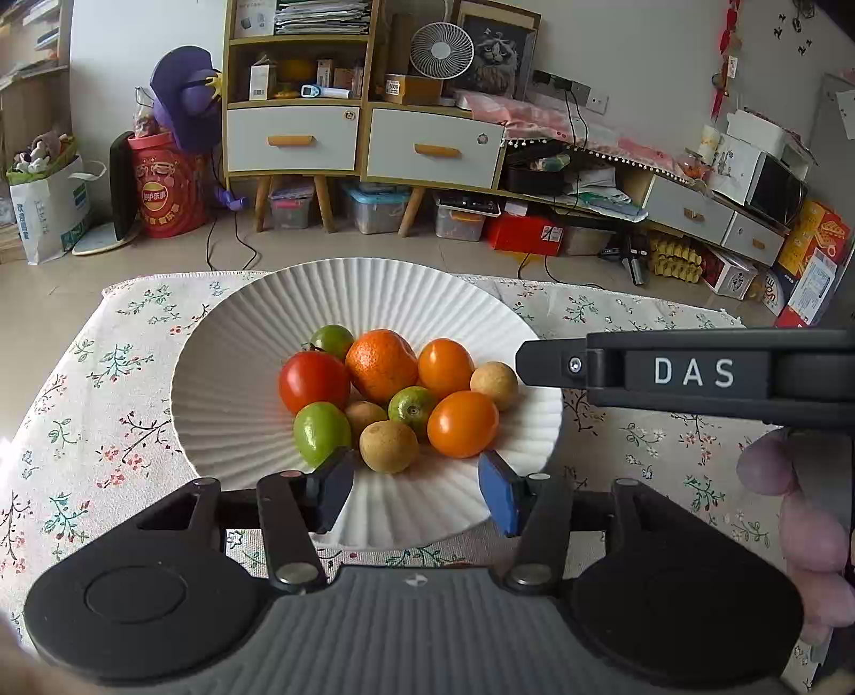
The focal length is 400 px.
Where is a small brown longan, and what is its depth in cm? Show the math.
Position in the image: (389, 447)
Edges: (359, 448), (419, 448)
Apparent span = 419 - 359 = 60 px
Physical span ≈ 2.7 cm
Depth = focal length * physical span / apparent span = 400 * 2.7 / 60 = 18.0 cm
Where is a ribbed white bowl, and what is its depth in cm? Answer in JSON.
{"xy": [235, 385], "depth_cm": 20.1}
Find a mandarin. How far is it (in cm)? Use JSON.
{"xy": [381, 365], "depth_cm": 20.7}
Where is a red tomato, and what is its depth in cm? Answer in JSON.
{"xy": [314, 381], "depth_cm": 19.4}
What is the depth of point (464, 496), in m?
0.16
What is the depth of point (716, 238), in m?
1.17
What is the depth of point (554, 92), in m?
1.05
